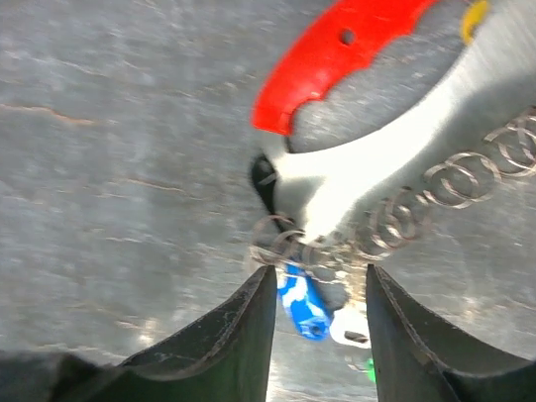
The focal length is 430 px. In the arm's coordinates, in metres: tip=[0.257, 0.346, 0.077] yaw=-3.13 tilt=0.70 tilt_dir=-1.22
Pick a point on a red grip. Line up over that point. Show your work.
Red grip: pixel (375, 13)
Where the gripper would land: (356, 233)
Error right in the picture ≈ 0.009 m
Error up in the picture ≈ 0.097 m
Picture right, in the arm's axes = (cos(yaw), sin(yaw)) = (cos(-3.13), sin(-3.13)) = (-1.000, -0.012)
Picture up, in the arm's axes = (-sin(yaw), cos(yaw)) = (0.012, -1.000)
Move = error right * picture right + error up * picture up = 0.009 * (-1.000, -0.012) + 0.097 * (0.012, -1.000) = (-0.008, -0.097) m
Goal = tip + move = (0.257, 0.346) + (-0.008, -0.097) = (0.249, 0.249) m
Length of the move = sqrt((-0.008)^2 + (-0.097)^2) = 0.097 m
Already lined up (within 0.02 m)? 0.097 >= 0.02, so no
